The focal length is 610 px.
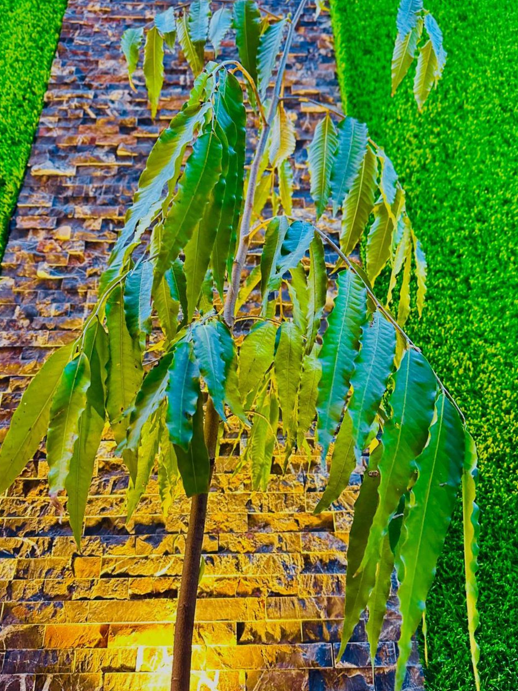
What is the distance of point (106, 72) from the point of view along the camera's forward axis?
251 centimetres

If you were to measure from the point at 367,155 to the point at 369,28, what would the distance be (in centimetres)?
218

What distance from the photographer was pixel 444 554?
1635 millimetres

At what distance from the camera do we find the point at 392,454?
0.58 meters

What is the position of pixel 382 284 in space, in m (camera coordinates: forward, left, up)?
(2.08, -0.42, 0.21)

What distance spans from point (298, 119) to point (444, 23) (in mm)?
969

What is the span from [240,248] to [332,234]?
4.30 feet

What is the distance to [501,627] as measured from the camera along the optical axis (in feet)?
5.04

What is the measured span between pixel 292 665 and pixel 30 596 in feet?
2.23

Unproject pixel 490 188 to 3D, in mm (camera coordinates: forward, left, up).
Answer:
(2334, -886, 598)

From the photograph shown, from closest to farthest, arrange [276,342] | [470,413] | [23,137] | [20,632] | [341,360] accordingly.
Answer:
1. [341,360]
2. [276,342]
3. [20,632]
4. [470,413]
5. [23,137]

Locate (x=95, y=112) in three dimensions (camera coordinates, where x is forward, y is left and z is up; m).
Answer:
(2.41, 0.64, 0.91)

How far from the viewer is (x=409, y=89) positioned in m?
2.49

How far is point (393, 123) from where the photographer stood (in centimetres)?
242

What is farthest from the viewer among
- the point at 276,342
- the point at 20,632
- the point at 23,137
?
the point at 23,137

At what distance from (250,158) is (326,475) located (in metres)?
1.24

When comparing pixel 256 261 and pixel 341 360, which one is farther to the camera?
pixel 256 261

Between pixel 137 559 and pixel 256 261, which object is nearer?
pixel 137 559

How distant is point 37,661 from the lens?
1.44 metres

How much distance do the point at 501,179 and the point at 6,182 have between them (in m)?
1.85

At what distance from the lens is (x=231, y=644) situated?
4.84ft

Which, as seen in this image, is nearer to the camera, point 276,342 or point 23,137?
point 276,342

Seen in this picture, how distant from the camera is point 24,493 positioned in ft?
5.46
